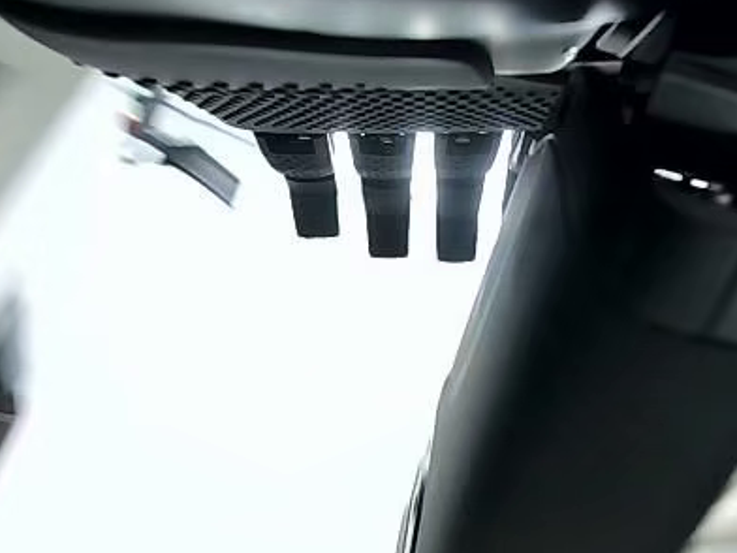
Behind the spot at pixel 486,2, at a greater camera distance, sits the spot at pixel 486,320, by 0.028 meters.
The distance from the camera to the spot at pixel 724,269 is 0.056 meters.
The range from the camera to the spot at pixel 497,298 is 0.080 meters.
